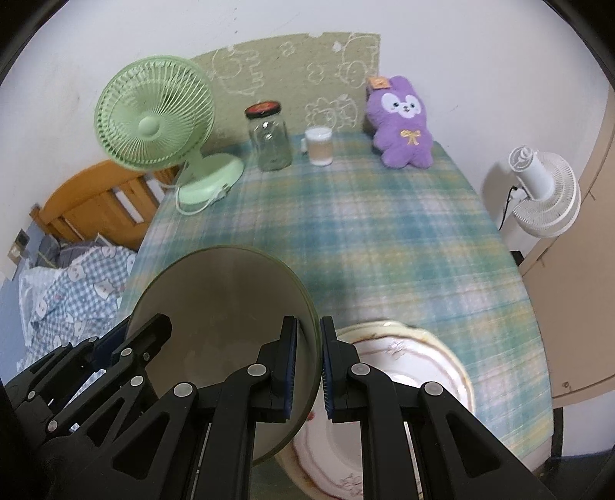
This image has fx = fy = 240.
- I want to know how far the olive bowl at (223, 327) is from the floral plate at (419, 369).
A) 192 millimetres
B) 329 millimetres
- A)
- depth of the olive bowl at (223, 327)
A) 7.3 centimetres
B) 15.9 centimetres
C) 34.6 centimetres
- B)
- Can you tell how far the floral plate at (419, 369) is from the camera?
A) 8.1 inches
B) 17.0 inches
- A)
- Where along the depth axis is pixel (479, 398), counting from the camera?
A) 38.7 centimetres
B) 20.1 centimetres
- B)
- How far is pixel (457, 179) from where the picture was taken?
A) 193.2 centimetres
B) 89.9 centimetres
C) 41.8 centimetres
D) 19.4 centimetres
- C)
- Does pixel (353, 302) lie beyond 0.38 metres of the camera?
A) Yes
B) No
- B)
